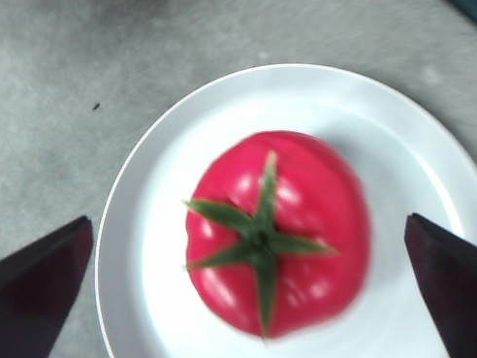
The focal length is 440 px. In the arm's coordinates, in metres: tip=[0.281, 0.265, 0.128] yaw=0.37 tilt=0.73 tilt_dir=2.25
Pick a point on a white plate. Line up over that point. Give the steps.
White plate: pixel (140, 213)
Spot straight below the gripper: (274, 236)
Offset right in the image ≈ -0.083 m
Offset up in the image ≈ 0.017 m
Image right, in the arm's axes = (cos(yaw), sin(yaw)) = (cos(0.37), sin(0.37)) = (0.932, 0.362)
Image up, in the arm's axes = (-sin(yaw), cos(yaw)) = (-0.362, 0.932)
Move = offset right × image right + offset up × image up = -0.083 × (0.932, 0.362) + 0.017 × (-0.362, 0.932) = (-0.084, -0.014) m
New position = tip + move = (0.281, 0.265) + (-0.084, -0.014) = (0.197, 0.251) m
Length of the move = √((-0.084)² + (-0.014)²) = 0.085 m
Lined up already (within 0.02 m)? 0.085 ≥ 0.02, so no
